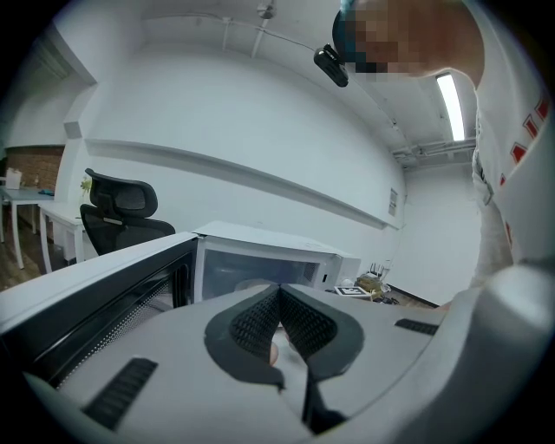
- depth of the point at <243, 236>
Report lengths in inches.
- Roughly 12.2 in.
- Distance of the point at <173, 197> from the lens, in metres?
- Its depth is about 1.079 m.
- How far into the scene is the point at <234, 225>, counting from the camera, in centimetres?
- Close to 46.0 cm.
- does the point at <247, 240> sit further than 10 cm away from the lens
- Yes
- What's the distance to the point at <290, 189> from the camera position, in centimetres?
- It's about 151.0 cm away.
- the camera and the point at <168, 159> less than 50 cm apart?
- No
